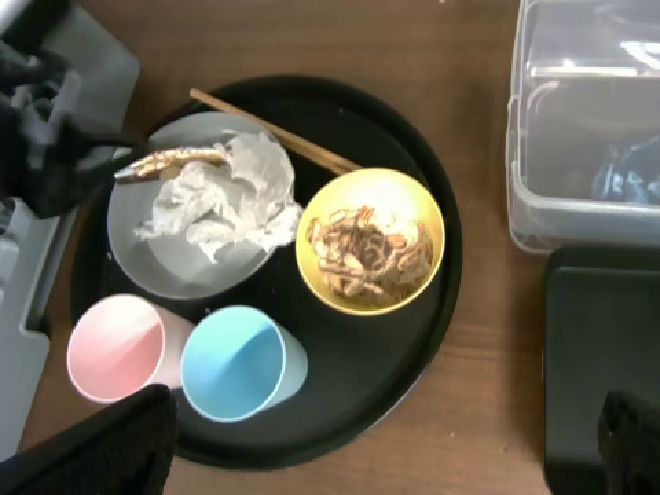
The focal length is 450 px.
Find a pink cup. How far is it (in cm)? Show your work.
Location: (131, 334)
Endpoints: (70, 338), (179, 363)
Span in the image = √((179 − 70)² + (363 − 338)²) = 112 px
True span ≈ 8.4 cm
Distance = focal length × true span / span in the image = 450 × 8.4 / 112 = 33.8 cm
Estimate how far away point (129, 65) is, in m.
0.491
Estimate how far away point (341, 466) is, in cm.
35.5
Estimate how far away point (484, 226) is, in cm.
39.5
